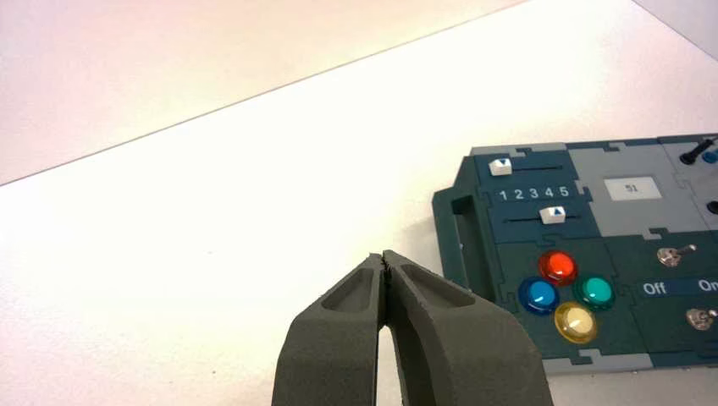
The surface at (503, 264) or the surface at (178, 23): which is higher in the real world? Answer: surface at (178, 23)
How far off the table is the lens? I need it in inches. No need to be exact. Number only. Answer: 16
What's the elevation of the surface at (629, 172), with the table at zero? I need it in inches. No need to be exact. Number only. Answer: 3
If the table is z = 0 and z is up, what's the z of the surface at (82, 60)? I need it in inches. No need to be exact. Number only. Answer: 5
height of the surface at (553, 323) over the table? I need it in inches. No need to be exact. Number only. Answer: 3
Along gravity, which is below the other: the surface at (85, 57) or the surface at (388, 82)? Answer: surface at (388, 82)
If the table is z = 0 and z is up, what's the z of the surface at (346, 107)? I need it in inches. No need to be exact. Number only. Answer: 0
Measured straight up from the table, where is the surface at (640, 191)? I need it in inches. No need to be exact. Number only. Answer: 3
